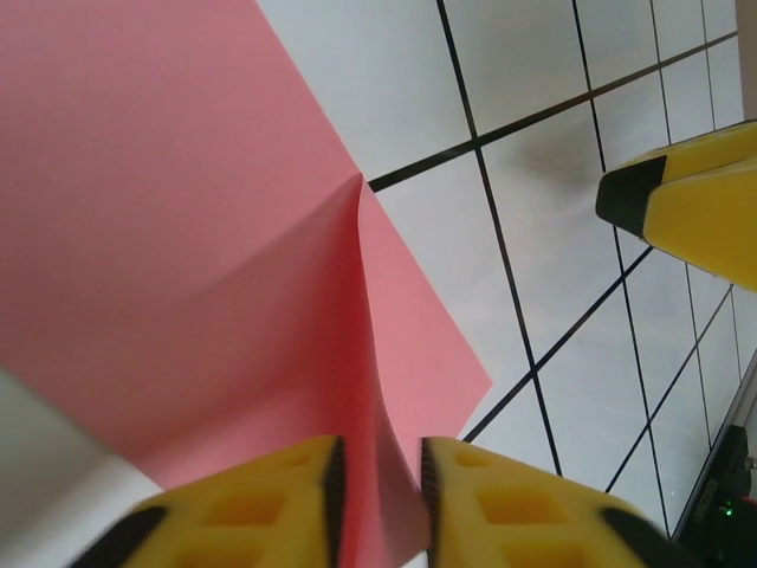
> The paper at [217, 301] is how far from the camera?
It's roughly 4.5 inches from the lens.
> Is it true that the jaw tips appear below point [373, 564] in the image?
No.
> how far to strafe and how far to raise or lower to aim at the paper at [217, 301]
Adjust 1.6 inches left and 0.7 inches up.
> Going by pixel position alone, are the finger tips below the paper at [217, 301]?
Yes.
